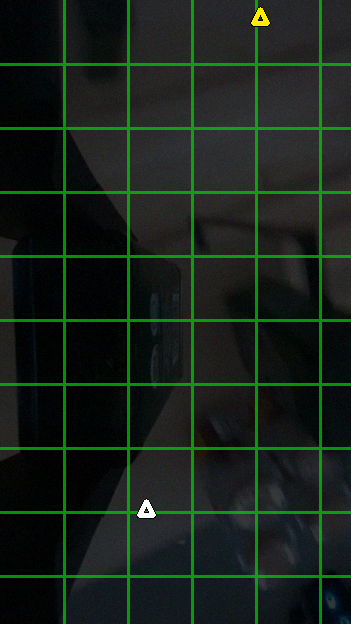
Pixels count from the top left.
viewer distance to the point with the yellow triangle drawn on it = 0.274 meters
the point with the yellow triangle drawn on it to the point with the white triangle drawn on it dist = 0.409 meters
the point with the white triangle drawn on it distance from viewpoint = 0.220 meters
